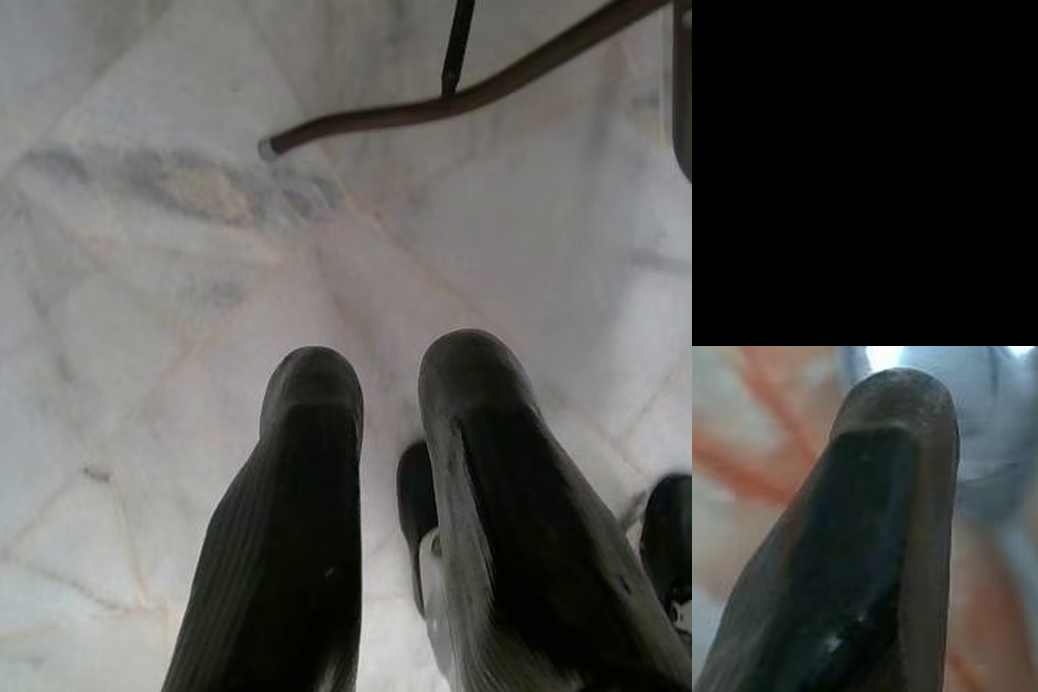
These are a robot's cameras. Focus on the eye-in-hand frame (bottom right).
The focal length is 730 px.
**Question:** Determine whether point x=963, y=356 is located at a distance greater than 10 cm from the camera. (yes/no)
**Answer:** Yes

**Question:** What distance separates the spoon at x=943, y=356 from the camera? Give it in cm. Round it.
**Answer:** About 14 cm from the camera.

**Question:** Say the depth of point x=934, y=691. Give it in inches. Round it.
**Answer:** About 3 in from the camera.

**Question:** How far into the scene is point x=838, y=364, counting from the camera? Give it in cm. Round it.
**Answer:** Maybe 16 cm.

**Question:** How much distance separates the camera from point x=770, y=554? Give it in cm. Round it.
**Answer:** Maybe 7 cm.

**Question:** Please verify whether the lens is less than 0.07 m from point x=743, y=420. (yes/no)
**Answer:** No

